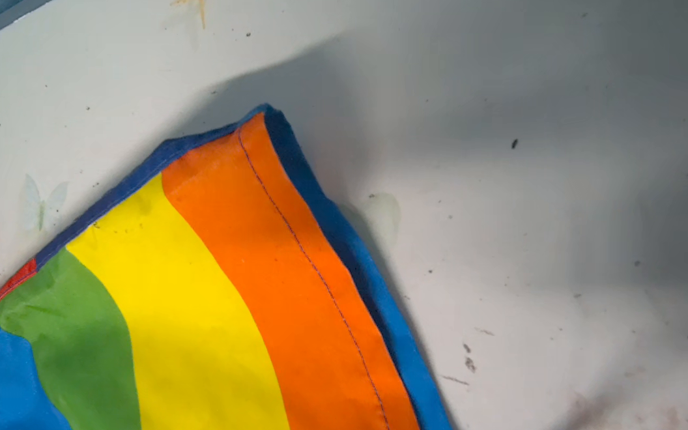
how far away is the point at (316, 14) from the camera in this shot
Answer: 19.4 cm
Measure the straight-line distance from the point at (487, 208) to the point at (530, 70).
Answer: 4.4 cm
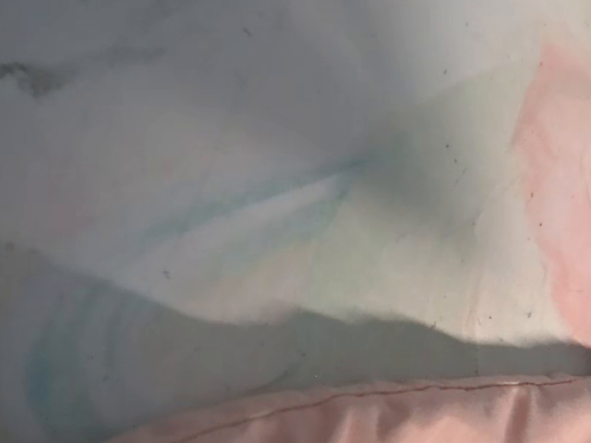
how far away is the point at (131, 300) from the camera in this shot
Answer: 9.3 cm
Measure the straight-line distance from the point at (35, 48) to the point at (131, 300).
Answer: 3.6 cm
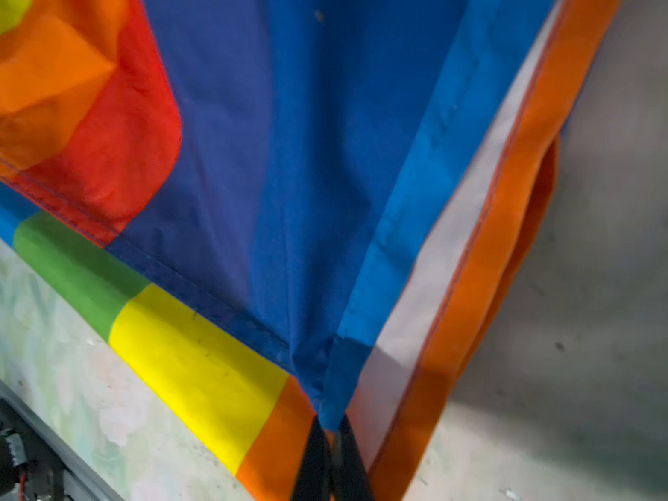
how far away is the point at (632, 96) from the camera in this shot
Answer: 8.5 cm
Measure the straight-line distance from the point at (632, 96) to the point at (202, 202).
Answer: 15.2 cm
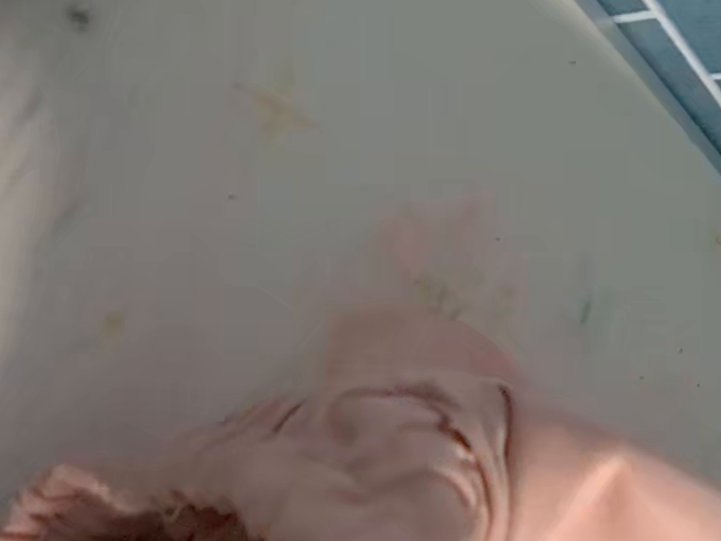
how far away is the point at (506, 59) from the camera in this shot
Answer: 28.5 cm
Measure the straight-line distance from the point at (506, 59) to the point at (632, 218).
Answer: 12.7 cm
